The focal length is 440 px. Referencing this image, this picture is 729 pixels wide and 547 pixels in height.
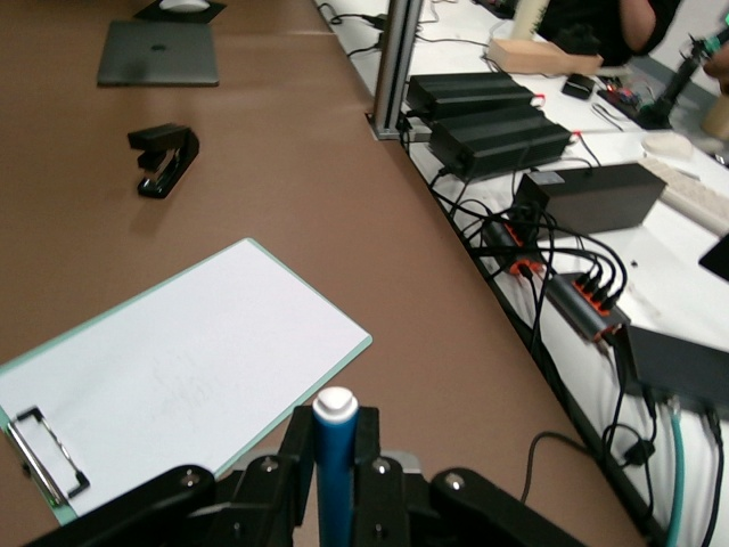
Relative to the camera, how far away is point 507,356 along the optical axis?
19.84 inches

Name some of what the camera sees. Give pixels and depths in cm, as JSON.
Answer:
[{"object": "blue marker", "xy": [335, 462], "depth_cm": 14.9}]

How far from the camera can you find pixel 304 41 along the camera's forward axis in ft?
3.535

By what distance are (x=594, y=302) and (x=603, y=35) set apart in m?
1.132

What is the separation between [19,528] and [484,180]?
72.5 centimetres

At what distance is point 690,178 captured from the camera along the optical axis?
2.931 feet

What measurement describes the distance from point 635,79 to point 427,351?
1.210m

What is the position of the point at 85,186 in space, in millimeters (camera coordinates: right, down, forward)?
(-388, -123, 603)

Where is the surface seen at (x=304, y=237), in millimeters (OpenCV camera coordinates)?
(-84, -51, 592)

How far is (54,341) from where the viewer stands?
43.5 cm

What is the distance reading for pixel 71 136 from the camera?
0.676 metres

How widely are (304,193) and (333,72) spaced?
18.03 inches

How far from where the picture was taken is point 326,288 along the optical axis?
0.535 m

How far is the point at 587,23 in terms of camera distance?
1311 millimetres

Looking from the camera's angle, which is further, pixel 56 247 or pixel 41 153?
pixel 41 153

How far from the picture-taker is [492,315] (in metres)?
0.546

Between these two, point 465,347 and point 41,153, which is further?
point 41,153

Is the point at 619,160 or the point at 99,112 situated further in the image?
the point at 619,160
